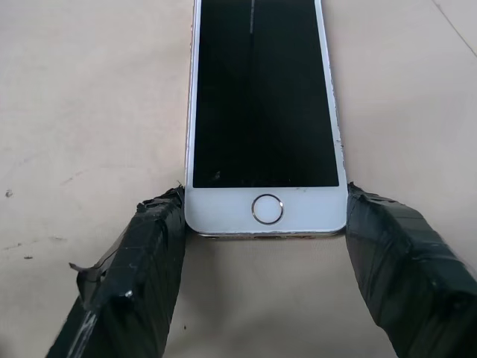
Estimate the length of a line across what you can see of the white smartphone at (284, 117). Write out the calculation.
True size ≈ 5.2 cm
Edge pixels: (188, 117), (336, 117)
Size in pixels = 336 - 188 = 148 px
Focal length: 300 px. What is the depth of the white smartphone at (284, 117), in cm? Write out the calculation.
Distance from the camera = focal length · true size / size in pixels = 300 · 5.2 / 148 = 10.5 cm
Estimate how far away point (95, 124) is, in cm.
11.5
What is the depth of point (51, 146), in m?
0.11
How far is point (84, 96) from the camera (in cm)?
11.9
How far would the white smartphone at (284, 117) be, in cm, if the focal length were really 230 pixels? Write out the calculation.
Distance from the camera = focal length · true size / size in pixels = 230 · 5.2 / 148 = 8.1 cm
